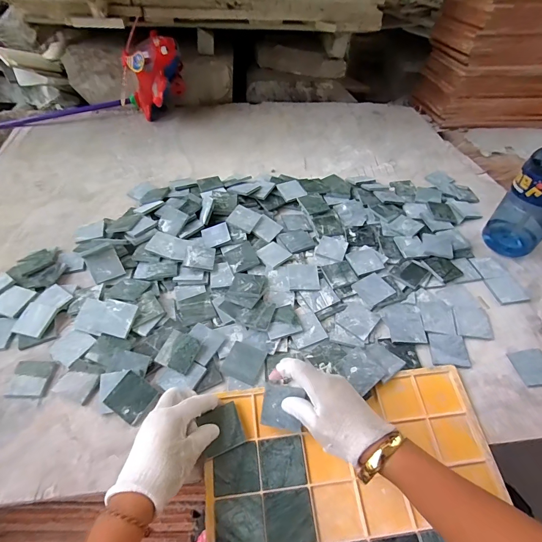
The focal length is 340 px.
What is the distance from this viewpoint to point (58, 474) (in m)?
0.386

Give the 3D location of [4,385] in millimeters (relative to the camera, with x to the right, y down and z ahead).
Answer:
(-353, 152, 446)

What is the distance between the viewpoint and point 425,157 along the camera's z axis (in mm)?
797

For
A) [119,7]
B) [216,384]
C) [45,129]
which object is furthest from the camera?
[45,129]

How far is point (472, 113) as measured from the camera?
0.910 metres

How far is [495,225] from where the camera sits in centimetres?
60.8

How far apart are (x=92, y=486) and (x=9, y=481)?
0.312 feet

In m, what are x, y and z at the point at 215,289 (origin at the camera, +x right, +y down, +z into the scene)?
(-0.089, 0.030, 0.542)

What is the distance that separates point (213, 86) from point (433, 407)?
2.967ft

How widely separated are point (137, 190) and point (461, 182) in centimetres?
69.4

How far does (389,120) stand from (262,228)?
1.868 feet

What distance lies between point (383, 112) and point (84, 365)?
950 millimetres

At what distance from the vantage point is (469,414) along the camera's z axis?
414 millimetres

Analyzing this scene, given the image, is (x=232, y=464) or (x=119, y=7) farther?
(x=119, y=7)

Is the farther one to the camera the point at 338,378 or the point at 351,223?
the point at 351,223

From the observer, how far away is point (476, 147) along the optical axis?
2.891ft

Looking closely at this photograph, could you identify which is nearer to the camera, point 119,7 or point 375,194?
point 375,194

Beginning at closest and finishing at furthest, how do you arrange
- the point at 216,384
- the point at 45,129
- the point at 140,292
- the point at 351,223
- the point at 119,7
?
the point at 216,384 → the point at 140,292 → the point at 351,223 → the point at 119,7 → the point at 45,129

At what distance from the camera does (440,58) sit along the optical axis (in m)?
0.919

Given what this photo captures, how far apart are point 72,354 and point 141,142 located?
563mm

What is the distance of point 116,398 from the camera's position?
16.80 inches

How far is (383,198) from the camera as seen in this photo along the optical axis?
66.2cm

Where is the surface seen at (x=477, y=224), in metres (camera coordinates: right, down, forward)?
(0.395, -0.089, 0.643)
